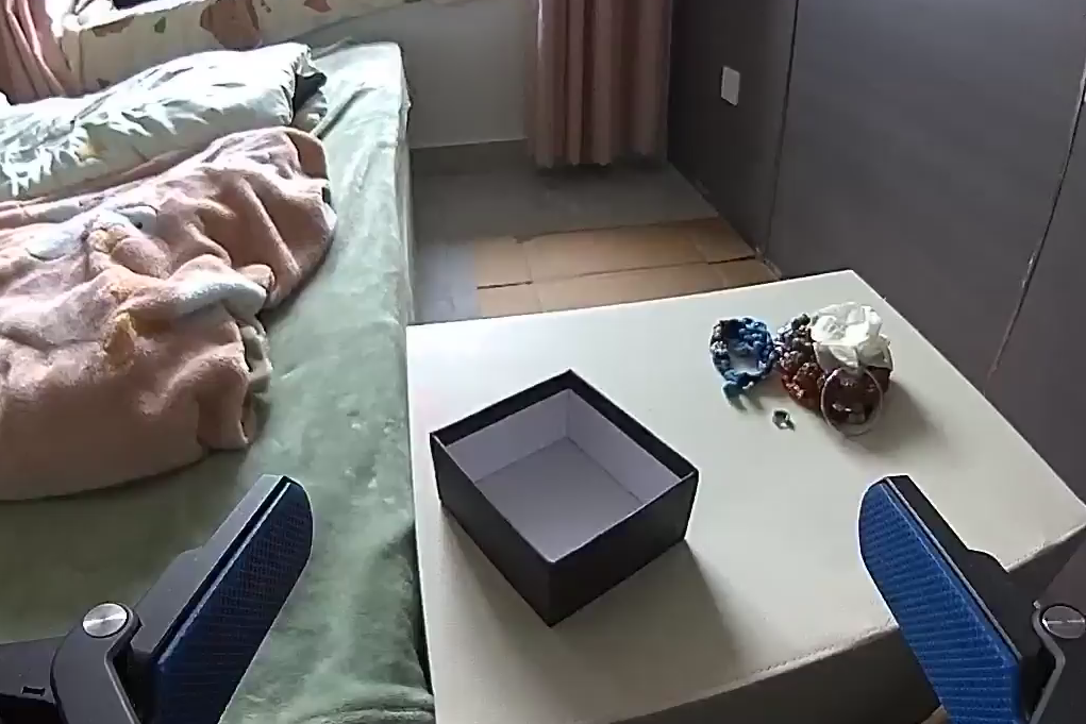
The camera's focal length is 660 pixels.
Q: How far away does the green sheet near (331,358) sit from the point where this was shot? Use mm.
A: 502mm
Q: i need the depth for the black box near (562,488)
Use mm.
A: 398mm
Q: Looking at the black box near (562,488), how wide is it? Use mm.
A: 116mm
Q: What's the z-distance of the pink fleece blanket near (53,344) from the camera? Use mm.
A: 374mm
